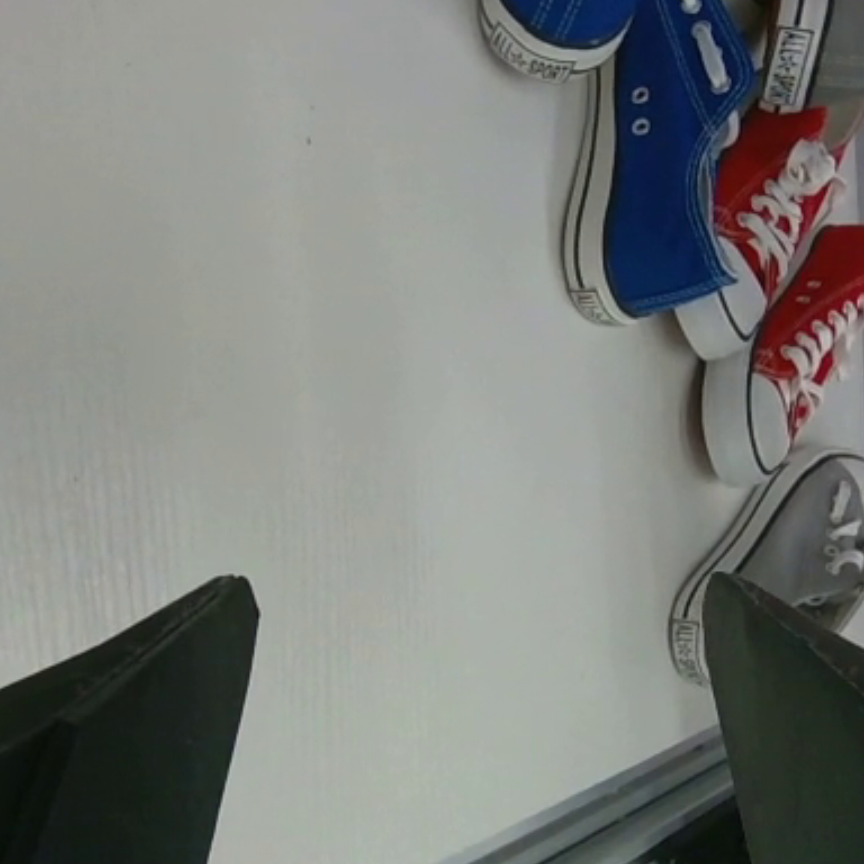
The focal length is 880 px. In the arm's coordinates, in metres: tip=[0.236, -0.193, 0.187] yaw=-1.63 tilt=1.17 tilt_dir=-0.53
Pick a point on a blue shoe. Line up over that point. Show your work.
Blue shoe: at (556, 1)
Where the gripper would land: (69, 583)
Offset right in the picture ≈ 0.166 m
Offset up in the picture ≈ 0.239 m
Picture right, in the arm's axes = (cos(yaw), sin(yaw)) = (cos(-1.63), sin(-1.63)) = (-0.059, -0.998)
Picture up, in the arm's axes = (-sin(yaw), cos(yaw)) = (0.998, -0.059)
Move = offset right × picture right + offset up × picture up = 0.166 × (-0.059, -0.998) + 0.239 × (0.998, -0.059) = (0.229, -0.180) m
Target = tip + move = (0.236, -0.193) + (0.229, -0.180) = (0.465, -0.373) m
Length of the move = √(0.229² + (-0.180)²) = 0.291 m
Lined up before the move (within 0.02 m)? 0.291 ≥ 0.02, so no
